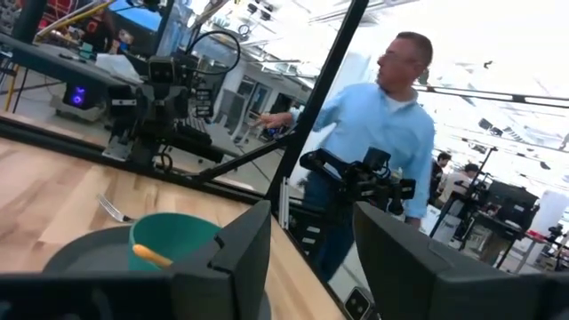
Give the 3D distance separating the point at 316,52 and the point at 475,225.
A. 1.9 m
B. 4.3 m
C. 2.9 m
C
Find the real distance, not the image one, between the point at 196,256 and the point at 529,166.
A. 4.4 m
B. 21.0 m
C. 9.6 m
A
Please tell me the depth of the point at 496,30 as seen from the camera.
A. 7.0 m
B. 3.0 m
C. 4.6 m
B
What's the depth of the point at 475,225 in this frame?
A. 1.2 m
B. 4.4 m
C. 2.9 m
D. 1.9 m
C
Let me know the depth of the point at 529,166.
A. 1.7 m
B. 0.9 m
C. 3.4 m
C
